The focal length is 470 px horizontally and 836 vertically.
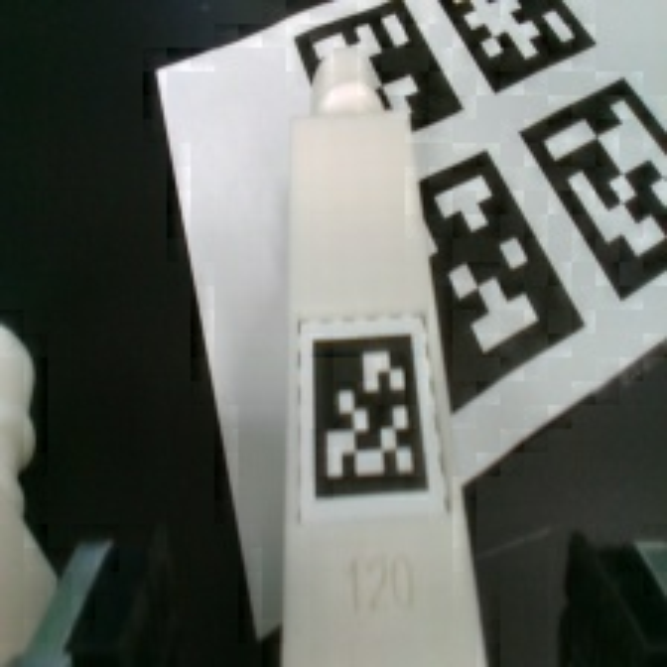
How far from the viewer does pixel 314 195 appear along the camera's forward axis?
109 millimetres

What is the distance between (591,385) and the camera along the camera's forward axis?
0.411 ft

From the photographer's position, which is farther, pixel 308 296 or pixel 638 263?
pixel 638 263

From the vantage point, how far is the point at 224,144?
0.16 meters

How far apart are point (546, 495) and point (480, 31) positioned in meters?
0.12

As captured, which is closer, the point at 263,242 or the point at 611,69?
the point at 263,242

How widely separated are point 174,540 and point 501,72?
0.15 meters

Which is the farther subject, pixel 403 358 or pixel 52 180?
pixel 52 180

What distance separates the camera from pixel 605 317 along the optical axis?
134mm

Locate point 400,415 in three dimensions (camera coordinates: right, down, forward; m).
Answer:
(0.012, 0.009, 0.087)

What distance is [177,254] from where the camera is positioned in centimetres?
14.4

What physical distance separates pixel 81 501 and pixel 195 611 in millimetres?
34

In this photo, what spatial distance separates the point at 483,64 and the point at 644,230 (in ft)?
0.21

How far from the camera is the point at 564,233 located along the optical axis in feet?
0.48

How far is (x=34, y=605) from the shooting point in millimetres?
95

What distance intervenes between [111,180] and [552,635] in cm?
14.8

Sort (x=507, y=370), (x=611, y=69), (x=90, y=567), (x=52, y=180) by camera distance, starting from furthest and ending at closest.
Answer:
(x=611, y=69), (x=52, y=180), (x=507, y=370), (x=90, y=567)

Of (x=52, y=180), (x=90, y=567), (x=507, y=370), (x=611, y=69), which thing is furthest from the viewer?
(x=611, y=69)

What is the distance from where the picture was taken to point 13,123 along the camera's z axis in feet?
0.55

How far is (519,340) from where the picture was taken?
13.1cm

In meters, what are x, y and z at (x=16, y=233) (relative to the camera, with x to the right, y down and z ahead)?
(-0.101, -0.017, 0.148)

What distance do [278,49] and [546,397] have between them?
0.401ft

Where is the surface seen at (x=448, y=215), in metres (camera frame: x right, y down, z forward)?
(0.035, -0.020, 0.149)
